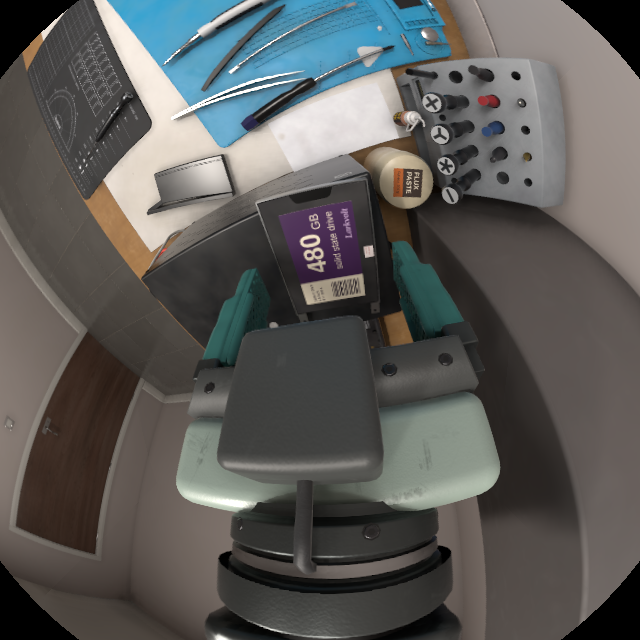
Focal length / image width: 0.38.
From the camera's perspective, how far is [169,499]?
1.40 m

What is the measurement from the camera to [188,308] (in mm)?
210

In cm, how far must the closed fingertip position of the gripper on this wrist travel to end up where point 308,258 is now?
2.2

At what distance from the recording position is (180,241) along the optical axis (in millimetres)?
208

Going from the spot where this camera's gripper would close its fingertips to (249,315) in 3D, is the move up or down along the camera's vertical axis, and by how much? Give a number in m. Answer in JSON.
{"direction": "down", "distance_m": 0.029}

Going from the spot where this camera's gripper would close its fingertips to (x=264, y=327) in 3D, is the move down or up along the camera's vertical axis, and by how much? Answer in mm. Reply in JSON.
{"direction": "down", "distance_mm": 36}

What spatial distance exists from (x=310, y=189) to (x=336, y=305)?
0.320 feet

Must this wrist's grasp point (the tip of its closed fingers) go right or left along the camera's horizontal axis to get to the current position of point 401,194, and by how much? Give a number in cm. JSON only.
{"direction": "right", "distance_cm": 6.8}

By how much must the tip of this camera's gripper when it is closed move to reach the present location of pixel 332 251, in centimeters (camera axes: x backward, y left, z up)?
(-1.0, -0.4, 1.6)

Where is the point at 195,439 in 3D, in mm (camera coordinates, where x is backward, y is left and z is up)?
(-62, 39, -37)

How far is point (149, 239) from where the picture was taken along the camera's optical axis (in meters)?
0.29

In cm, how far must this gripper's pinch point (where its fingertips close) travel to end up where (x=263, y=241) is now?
5.3

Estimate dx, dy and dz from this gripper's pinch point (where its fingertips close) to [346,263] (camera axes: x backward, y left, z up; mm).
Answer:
(-17, -15, 9)

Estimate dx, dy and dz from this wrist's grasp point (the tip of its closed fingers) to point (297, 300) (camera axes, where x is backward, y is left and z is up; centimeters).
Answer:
(-4.1, 2.3, -1.6)

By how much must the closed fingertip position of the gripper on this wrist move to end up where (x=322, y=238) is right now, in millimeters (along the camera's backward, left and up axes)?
(-3, 3, 24)

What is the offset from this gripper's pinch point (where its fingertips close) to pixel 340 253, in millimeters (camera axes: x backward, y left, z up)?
(-11, -10, 15)

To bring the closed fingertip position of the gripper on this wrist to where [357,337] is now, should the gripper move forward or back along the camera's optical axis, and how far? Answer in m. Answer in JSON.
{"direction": "back", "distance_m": 0.104}

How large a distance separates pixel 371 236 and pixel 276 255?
0.07 metres

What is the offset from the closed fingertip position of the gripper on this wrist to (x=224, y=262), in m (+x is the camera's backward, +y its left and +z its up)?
(-0.022, 0.080, 0.014)

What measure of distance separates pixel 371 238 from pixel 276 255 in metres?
0.07
